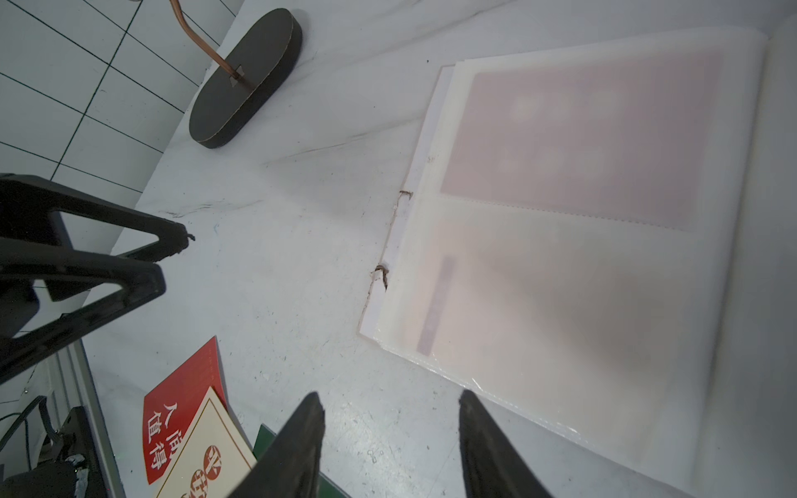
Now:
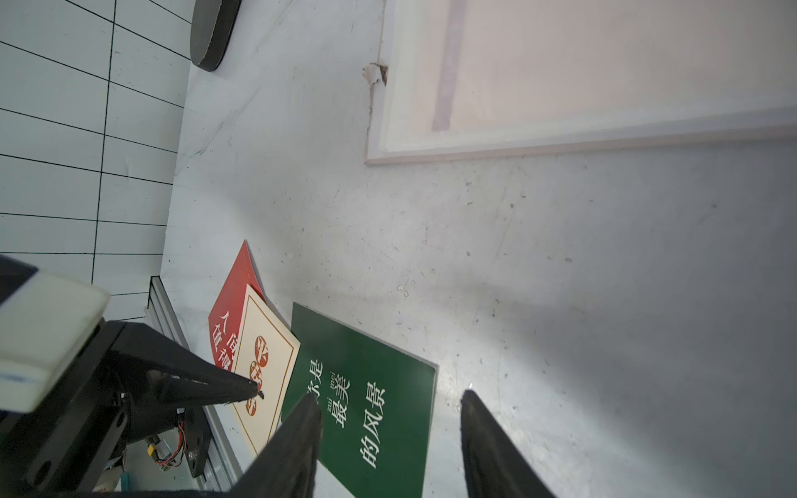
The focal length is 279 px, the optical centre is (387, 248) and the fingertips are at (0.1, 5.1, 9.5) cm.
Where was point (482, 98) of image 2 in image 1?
[454, 348]
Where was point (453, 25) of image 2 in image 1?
[442, 283]
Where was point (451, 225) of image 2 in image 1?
[418, 419]
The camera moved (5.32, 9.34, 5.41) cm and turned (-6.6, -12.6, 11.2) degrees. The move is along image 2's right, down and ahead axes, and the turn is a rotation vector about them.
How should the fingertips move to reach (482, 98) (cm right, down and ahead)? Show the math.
Same point in image 1: (454, 348)
Lens distortion: small, but non-square pixels can throw off triangulation
Depth ≈ 13.3 cm
Right of the camera ≈ 4.5 cm
Down from the camera ≈ -6.7 cm
Offset = (right, down, depth) - fingertips = (4.5, -6.7, 13.3) - (0.1, 5.1, 9.5) = (4.4, -11.8, 3.8) cm
Between the fingers? no
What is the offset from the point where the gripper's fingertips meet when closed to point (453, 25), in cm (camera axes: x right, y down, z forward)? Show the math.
Same point in image 1: (442, 283)
Lens distortion: small, but non-square pixels can throw off triangulation
Depth ≈ 14.7 cm
Right of the camera ≈ 3.5 cm
Down from the camera ≈ -11.0 cm
Offset = (right, down, depth) - fingertips = (3.5, -11.0, 14.7) - (0.1, 5.1, 9.5) = (3.4, -16.1, 5.2) cm
Between the fingers? no
